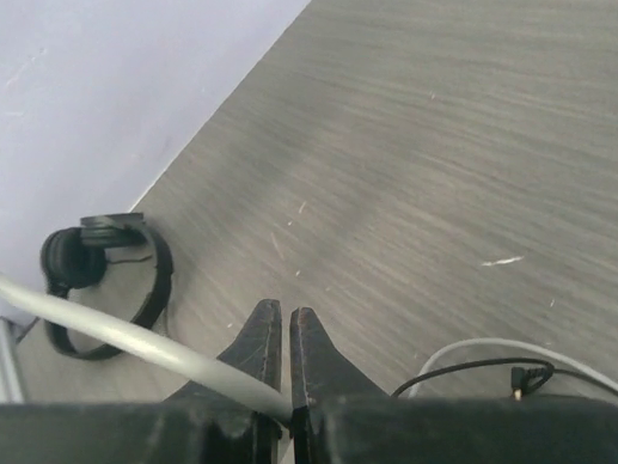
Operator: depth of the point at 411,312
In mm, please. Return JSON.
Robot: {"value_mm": 344}
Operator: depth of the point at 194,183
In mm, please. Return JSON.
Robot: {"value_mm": 582}
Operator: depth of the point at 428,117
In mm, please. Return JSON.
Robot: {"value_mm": 434}
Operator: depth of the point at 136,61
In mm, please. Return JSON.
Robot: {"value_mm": 651}
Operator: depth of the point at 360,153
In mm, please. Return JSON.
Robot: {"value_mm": 456}
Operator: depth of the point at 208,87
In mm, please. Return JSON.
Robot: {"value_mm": 719}
